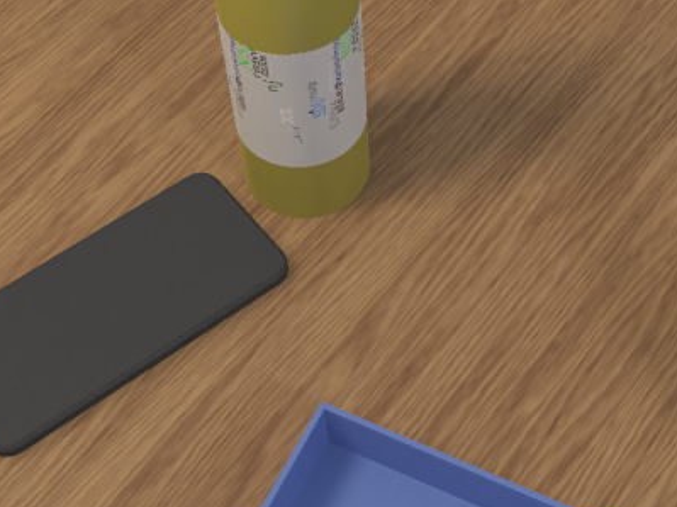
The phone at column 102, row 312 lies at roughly sixty-four centimetres from the camera.
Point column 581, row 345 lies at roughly sixty-three centimetres from the camera.
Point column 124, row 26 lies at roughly seventy-five centimetres from the camera.
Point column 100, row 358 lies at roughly sixty-three centimetres from the camera.
